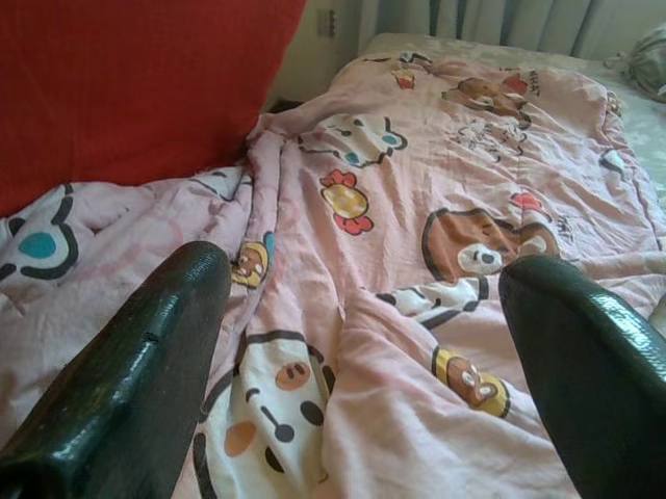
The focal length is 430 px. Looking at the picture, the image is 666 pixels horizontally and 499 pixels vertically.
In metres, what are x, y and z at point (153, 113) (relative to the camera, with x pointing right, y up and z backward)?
(-0.201, 0.150, -0.467)

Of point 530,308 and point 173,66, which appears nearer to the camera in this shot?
point 530,308

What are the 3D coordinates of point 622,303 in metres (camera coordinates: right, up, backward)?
(0.049, -0.009, -0.070)

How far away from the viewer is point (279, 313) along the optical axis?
0.433 metres

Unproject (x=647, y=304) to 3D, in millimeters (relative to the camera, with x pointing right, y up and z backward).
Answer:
(372, -67, -487)

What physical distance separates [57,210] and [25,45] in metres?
0.148

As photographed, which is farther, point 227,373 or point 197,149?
point 197,149

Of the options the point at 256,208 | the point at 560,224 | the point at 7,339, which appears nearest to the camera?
the point at 7,339

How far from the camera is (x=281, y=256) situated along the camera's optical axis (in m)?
0.481

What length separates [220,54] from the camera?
0.507 metres

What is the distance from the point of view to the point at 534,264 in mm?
90

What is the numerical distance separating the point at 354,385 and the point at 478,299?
19.0 centimetres

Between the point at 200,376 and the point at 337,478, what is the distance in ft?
0.820

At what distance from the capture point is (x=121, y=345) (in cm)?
6.2

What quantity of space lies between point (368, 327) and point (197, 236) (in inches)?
7.95

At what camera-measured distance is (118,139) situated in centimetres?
44.4

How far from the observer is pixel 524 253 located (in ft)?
1.797

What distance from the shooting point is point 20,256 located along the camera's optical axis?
344 mm

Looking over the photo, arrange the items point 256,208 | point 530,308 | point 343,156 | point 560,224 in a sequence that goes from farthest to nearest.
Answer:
1. point 343,156
2. point 560,224
3. point 256,208
4. point 530,308

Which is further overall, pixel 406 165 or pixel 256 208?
pixel 406 165

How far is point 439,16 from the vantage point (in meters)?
1.315

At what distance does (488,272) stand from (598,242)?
19.3 cm

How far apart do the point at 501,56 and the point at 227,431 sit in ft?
4.148
